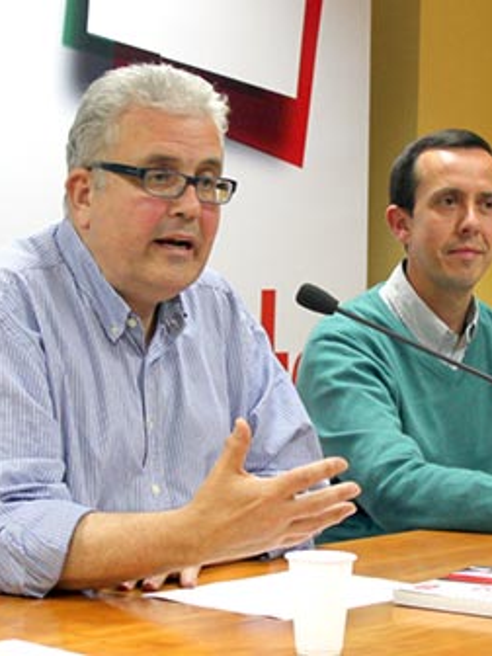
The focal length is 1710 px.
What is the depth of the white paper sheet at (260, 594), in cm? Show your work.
Edge pixels: (147, 594), (392, 599)
Actual size: about 29.5 cm
Size in the image = sqrt((392 - 147)^2 + (599 - 594)^2) = 245 px
Distance from the camera = focal length * actual size / size in the image = 1710 * 29.5 / 245 = 205.9 cm
